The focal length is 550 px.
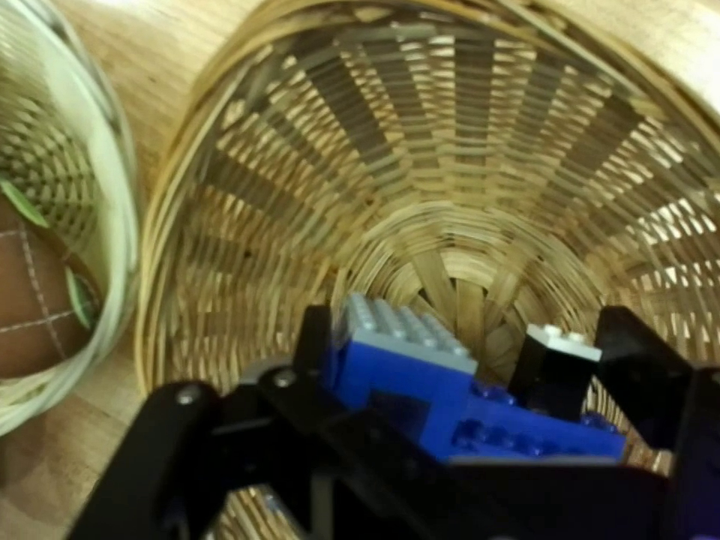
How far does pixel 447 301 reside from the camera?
192 millimetres

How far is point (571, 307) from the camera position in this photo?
0.608ft

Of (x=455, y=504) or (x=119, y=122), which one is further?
(x=119, y=122)

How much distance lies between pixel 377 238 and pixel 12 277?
0.107m

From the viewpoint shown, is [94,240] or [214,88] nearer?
[214,88]

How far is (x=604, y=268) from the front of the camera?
0.574 ft

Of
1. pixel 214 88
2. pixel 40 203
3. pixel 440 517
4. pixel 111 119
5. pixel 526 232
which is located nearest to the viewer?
pixel 440 517

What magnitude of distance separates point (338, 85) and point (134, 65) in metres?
0.093

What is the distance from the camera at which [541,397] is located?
0.152m

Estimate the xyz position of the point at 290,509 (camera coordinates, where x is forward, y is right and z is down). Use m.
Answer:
(0.111, -0.014, 0.048)

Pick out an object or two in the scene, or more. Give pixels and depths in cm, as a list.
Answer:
- round wicker basket [484, 113]: 14.7 cm

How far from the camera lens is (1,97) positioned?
196 millimetres

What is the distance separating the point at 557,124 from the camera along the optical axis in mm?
140

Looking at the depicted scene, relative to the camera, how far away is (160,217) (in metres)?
0.140

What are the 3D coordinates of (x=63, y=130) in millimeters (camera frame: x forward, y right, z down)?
(192, -103, -49)

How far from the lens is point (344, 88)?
14.1cm

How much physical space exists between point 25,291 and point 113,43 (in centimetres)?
9.3

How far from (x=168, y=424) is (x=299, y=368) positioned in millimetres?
31
